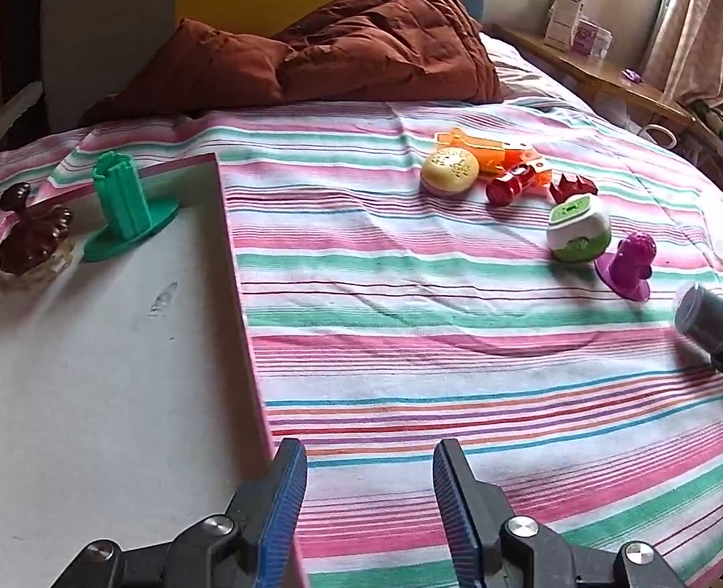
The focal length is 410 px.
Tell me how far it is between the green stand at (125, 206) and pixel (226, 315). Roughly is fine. My estimate is 107 millimeters.
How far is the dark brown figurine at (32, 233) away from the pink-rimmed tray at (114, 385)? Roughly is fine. About 128 millimeters, straight-line.
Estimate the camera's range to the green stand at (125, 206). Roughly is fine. 225 millimeters or so.
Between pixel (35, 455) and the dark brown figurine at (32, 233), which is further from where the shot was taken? The dark brown figurine at (32, 233) is further.
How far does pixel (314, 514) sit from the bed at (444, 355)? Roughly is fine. roughly 106 millimeters
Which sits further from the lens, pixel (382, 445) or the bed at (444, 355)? The bed at (444, 355), by depth.
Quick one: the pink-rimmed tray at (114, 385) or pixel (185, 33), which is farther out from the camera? Pixel (185, 33).
